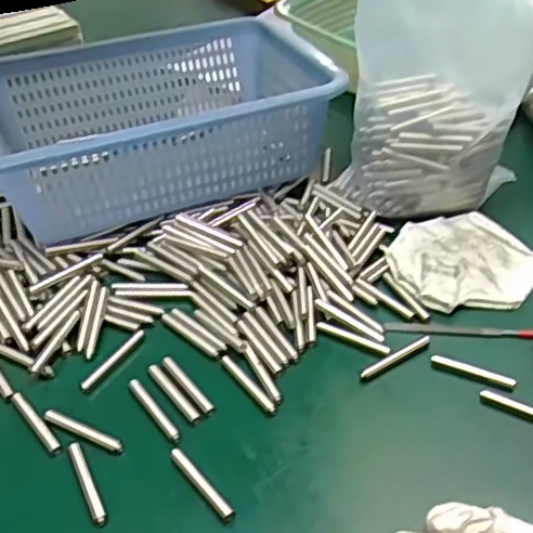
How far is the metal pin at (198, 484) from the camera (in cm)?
39.8
